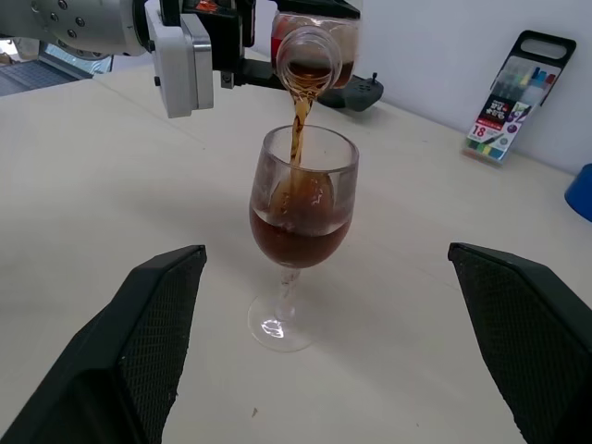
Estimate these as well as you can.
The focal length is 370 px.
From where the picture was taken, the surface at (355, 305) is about 13.3 in away.
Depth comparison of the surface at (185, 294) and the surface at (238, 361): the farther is the surface at (238, 361).
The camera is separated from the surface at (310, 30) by 8.1 in.
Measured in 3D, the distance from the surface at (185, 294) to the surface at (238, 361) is 8.6 in.
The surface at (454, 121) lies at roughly 26.7 in from the camera.
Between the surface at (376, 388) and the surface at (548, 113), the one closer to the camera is the surface at (376, 388).
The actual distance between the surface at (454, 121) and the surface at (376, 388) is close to 22.1 in.
